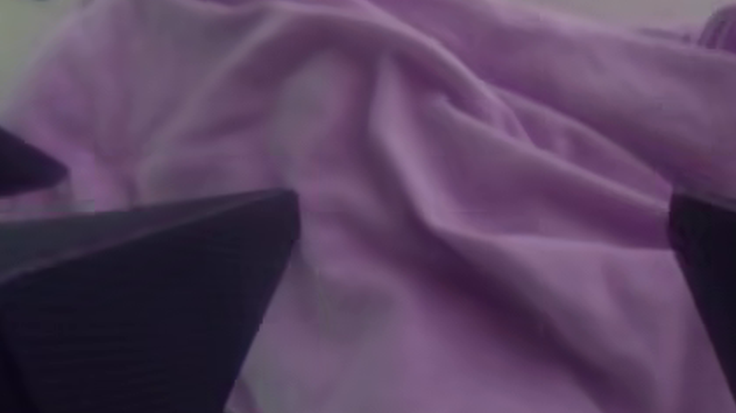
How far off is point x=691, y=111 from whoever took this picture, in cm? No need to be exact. ~14 cm
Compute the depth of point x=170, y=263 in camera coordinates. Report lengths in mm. ~73 mm
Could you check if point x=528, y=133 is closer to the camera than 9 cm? no
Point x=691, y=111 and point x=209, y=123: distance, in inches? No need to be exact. ~5 in
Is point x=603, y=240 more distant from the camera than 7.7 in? no
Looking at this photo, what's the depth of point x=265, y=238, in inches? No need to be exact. ~4 in
